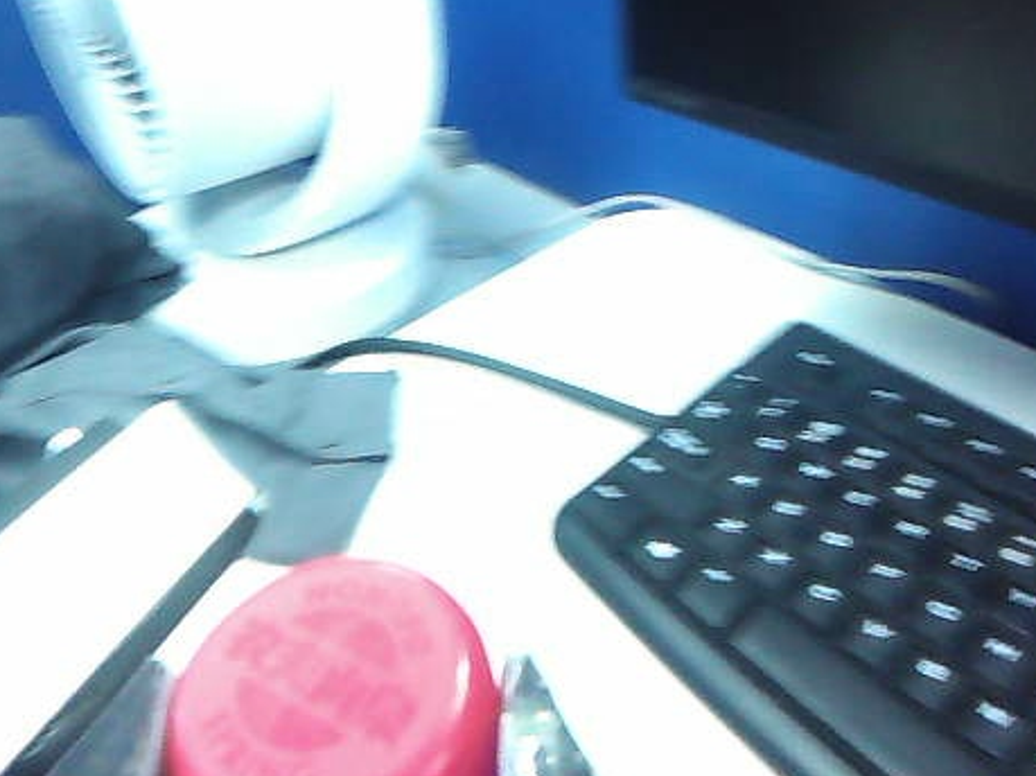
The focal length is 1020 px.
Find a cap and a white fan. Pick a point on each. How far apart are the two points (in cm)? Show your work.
Cap: at (335, 718), depth ≈ 8.5 cm
White fan: at (242, 37), depth ≈ 46.6 cm
Gap across the image ≈ 16.6 cm
Depth gap = 46.6 - 8.5 = 38.1 cm
Distance = √(gap across the image² + depth gap²) = √(16.6² + 38.1²) = 41.6 cm
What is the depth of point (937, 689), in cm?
29.9
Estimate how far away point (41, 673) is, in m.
0.120
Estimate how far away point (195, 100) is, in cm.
47.0
